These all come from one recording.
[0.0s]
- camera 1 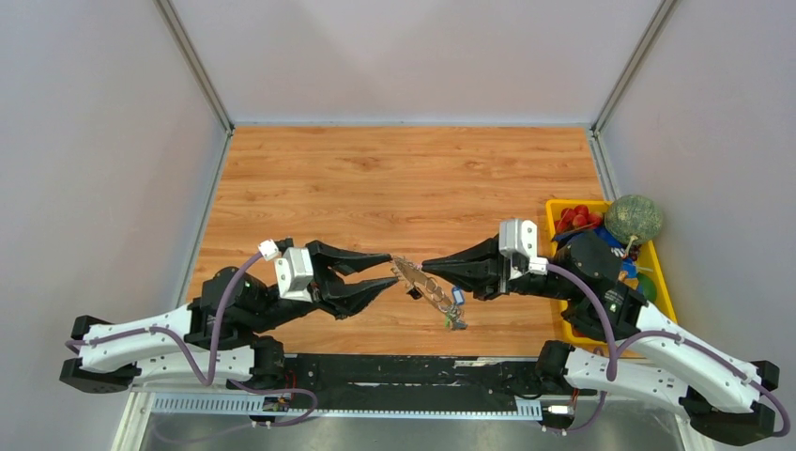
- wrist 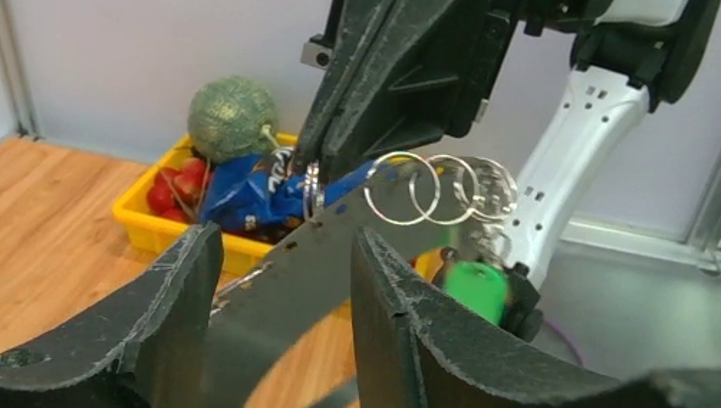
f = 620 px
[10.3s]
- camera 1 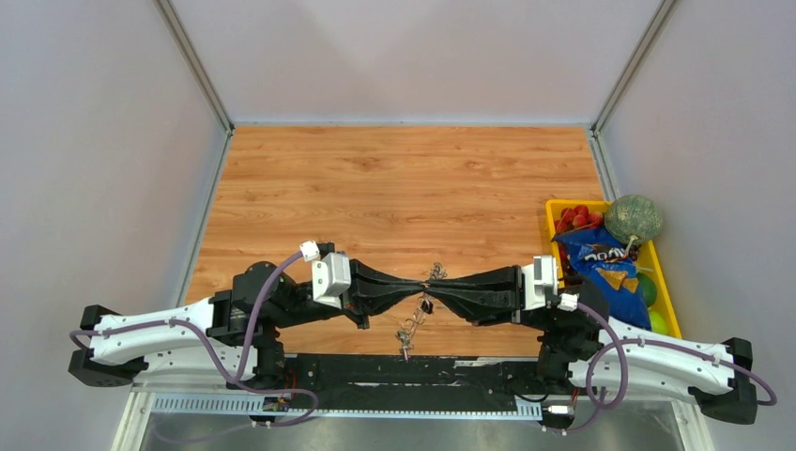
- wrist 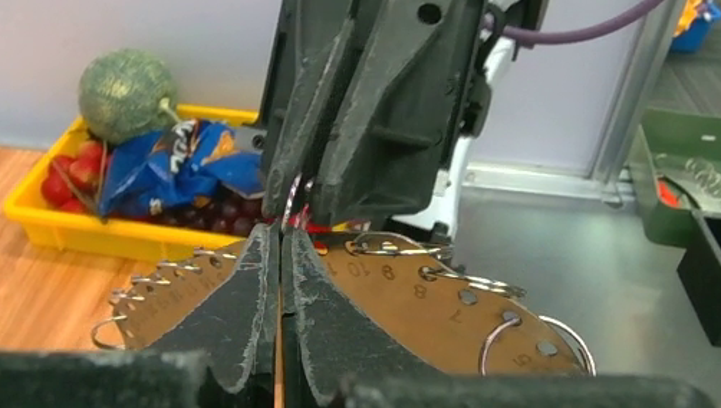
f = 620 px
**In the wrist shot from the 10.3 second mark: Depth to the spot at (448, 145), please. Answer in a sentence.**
I'd say 226 mm.

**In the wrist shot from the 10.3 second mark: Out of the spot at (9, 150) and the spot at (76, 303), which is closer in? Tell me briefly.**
The spot at (76, 303), it seems.

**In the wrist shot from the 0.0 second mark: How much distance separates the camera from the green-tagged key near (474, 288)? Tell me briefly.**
Looks like 527 mm.

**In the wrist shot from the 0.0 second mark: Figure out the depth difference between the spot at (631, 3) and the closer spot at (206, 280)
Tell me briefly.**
330 mm more distance.

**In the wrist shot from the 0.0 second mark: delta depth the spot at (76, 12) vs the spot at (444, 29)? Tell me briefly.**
Just about 637 mm.

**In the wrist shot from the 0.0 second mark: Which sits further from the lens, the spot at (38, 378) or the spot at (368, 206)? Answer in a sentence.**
The more distant is the spot at (368, 206).

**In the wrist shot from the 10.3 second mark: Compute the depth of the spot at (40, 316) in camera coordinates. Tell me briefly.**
Looks like 602 mm.

